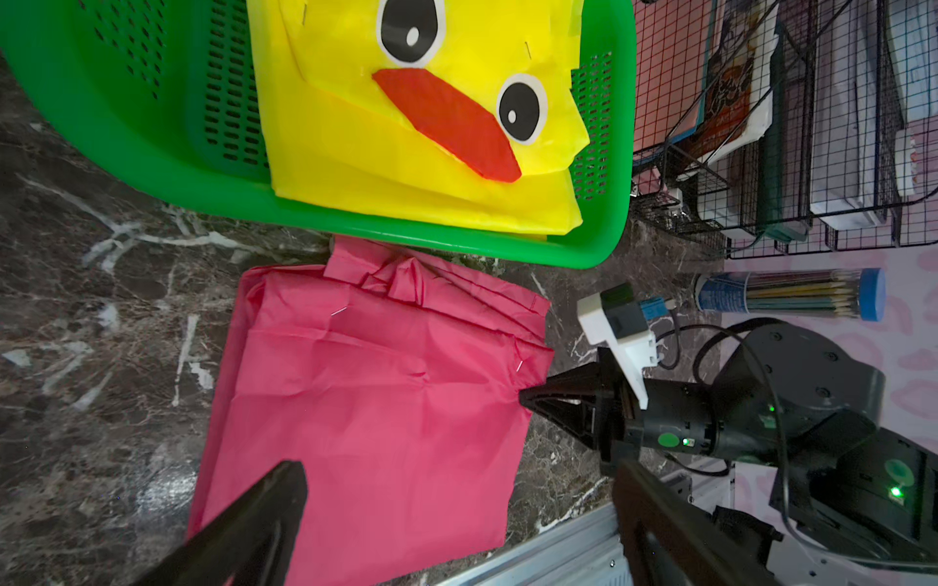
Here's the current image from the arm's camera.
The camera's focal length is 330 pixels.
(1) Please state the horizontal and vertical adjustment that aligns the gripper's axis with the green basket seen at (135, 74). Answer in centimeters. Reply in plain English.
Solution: About 15.8 centimetres left and 10.5 centimetres up.
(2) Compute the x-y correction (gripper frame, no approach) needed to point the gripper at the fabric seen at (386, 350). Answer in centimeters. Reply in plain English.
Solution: Move the gripper 6.0 centimetres left and 7.4 centimetres down.
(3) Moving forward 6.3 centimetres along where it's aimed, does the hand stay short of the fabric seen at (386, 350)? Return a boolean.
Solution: true
